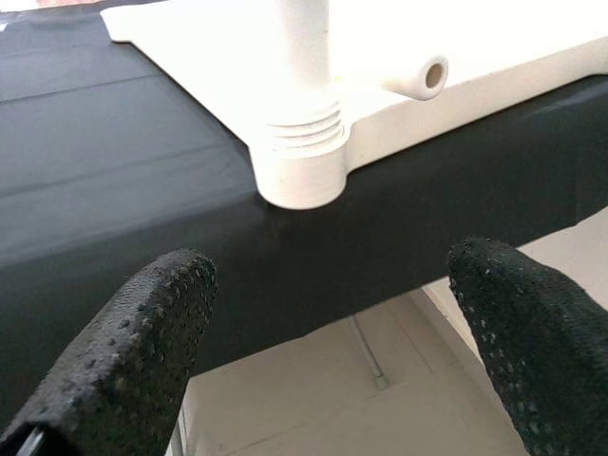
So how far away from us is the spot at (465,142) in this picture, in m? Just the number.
0.251
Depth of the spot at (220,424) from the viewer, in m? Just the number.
0.795
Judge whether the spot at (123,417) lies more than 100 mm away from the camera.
No.
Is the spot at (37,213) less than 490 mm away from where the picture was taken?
Yes.
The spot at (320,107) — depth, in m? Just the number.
0.183
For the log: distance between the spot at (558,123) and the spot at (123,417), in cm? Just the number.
30.6
